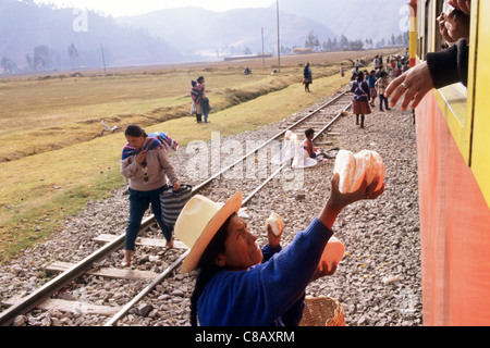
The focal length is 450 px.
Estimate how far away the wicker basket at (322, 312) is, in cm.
309.2
